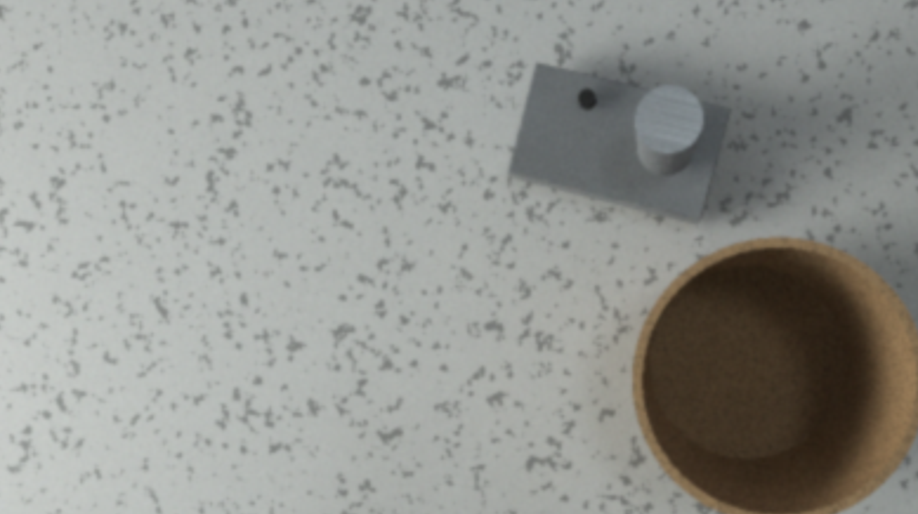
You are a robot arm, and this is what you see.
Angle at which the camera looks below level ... 78 deg
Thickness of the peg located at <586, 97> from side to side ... 6 mm
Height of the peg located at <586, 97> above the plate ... 6 mm
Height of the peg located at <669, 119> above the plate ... 48 mm
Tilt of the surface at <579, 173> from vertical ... 89 deg
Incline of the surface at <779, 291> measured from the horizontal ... 0 deg
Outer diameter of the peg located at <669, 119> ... 19 mm
